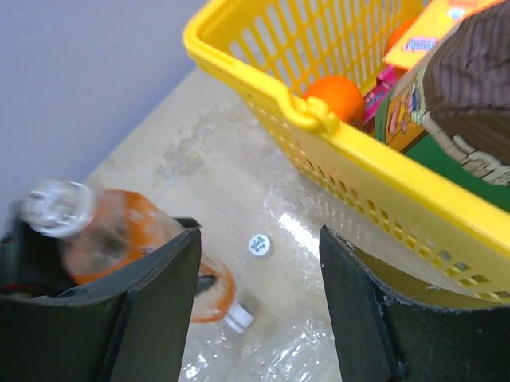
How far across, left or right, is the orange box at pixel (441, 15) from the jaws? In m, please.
right by 0.175 m
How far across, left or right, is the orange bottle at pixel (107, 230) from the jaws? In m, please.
left by 0.087 m
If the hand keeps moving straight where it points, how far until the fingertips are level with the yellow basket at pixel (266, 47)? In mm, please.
217 mm
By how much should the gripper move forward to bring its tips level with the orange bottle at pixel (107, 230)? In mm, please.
17 mm
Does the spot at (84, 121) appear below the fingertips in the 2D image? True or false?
false
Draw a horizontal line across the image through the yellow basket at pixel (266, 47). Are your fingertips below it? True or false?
true
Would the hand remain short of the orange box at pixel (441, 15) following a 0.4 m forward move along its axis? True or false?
false
